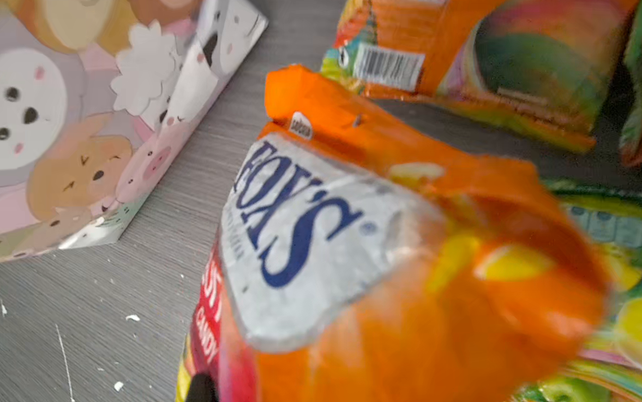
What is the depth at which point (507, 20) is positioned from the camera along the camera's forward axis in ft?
0.60

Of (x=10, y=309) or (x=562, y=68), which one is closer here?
(x=562, y=68)

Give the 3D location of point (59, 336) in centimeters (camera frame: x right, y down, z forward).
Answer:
(-25.7, 12.5, 31.9)

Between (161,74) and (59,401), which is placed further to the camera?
(59,401)

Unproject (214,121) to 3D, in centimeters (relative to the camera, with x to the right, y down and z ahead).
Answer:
(-8.1, -5.5, 26.4)

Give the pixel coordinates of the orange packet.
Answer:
[377, 332]

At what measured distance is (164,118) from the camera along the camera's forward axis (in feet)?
0.73

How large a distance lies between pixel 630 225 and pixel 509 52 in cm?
8.2

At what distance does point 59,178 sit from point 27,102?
0.05m

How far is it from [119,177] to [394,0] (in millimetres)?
190

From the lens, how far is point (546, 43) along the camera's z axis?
6.99 inches

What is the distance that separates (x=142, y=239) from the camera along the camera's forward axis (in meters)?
0.28

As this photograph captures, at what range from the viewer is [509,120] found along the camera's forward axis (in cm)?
19.1

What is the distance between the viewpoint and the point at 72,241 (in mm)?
234

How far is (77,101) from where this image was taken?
0.16 m

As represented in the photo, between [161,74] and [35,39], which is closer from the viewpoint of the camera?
[35,39]

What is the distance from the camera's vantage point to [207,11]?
0.20m

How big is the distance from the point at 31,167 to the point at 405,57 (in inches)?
7.82
